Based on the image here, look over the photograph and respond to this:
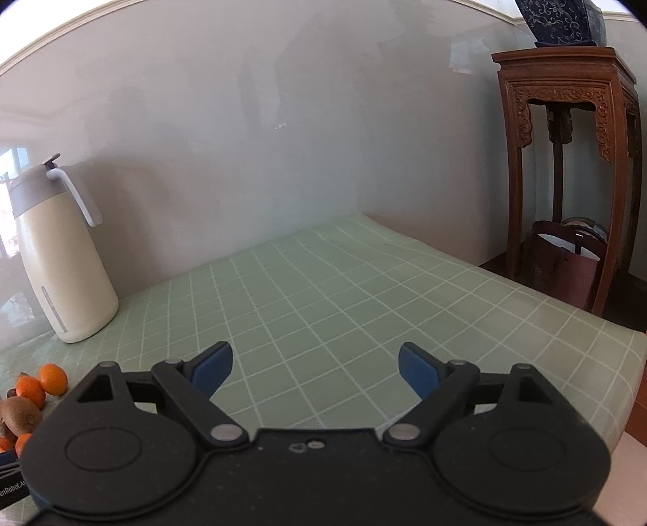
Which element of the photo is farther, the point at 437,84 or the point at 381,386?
the point at 437,84

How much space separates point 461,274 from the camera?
0.30m

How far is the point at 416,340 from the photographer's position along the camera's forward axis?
0.752 ft

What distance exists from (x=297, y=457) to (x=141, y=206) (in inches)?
19.72

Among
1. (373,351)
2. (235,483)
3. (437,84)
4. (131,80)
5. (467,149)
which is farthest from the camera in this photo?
(467,149)

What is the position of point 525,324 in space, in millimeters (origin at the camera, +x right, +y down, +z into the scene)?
(171, 40, 203)

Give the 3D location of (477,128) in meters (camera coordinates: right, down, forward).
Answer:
(0.417, -0.383, 0.638)

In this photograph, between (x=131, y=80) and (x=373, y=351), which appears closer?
(x=373, y=351)

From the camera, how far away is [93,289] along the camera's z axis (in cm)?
34.6

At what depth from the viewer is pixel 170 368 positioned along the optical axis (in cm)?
8.4

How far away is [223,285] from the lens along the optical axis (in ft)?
1.32

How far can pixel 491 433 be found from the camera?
0.168ft

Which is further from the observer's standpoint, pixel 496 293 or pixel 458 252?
pixel 458 252

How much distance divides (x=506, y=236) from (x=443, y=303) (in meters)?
0.74

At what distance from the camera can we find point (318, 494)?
41 mm

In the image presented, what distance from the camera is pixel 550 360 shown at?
164 mm

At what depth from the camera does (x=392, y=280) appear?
322mm

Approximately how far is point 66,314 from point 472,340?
0.49 meters

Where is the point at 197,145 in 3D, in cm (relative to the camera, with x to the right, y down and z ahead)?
(-19.8, -21.4, 43.5)

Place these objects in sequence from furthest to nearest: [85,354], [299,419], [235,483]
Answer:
[85,354] > [299,419] > [235,483]

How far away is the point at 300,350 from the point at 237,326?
0.290ft

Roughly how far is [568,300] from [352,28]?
72.1 centimetres

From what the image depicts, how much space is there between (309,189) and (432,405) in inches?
19.93
